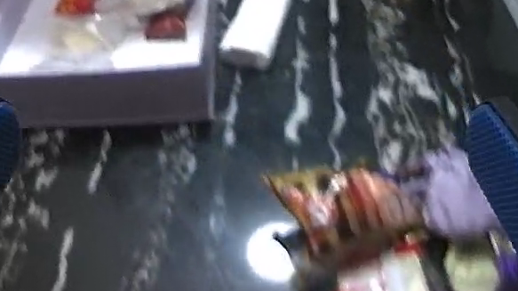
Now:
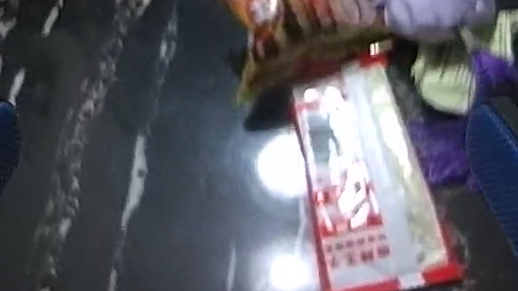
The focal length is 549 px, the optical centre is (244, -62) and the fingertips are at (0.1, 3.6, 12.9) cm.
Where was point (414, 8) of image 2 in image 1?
[451, 212]
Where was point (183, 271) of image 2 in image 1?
out of view
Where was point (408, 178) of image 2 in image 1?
out of view
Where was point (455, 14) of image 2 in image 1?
[487, 220]
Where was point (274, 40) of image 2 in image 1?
[328, 240]
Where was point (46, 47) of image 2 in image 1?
[93, 206]
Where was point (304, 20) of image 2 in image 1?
[355, 223]
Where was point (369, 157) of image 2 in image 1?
out of view
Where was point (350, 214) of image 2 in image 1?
out of view
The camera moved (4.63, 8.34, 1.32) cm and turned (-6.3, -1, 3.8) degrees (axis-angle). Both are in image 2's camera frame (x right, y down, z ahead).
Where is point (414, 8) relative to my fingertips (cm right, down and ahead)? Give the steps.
Match in image 1: (451, 212)
Lens distortion: too large to triangulate
Depth by eye ≈ 27.3 cm
Right of the camera ≈ 8.8 cm
Down from the camera ≈ 3.6 cm
Offset = (right, down, depth) - fingertips = (8.8, 3.6, 27.3) - (0.1, 3.6, 12.9) = (8.7, 0.0, 14.4) cm
If I closed now, would that point be between the fingertips? no
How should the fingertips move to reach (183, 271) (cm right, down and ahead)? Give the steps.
Match in image 1: out of view, so can't triangulate
Depth by eye ≈ 21.4 cm
Right of the camera ≈ -2.7 cm
Down from the camera ≈ 15.0 cm
Offset = (right, down, depth) - fingertips = (-2.7, 15.0, 21.4) - (0.1, 3.6, 12.9) = (-2.8, 11.4, 8.5) cm
If I closed now, would that point be between the fingertips? no
